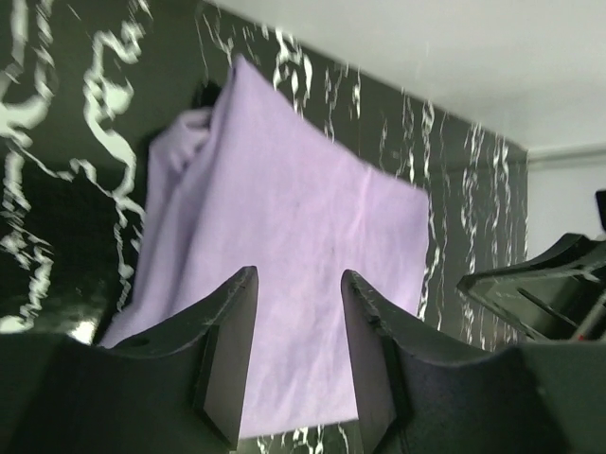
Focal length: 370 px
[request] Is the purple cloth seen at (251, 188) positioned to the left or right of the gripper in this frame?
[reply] The answer is left.
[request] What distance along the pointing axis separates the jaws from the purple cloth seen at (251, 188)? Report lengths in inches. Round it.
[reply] It's 3 in.
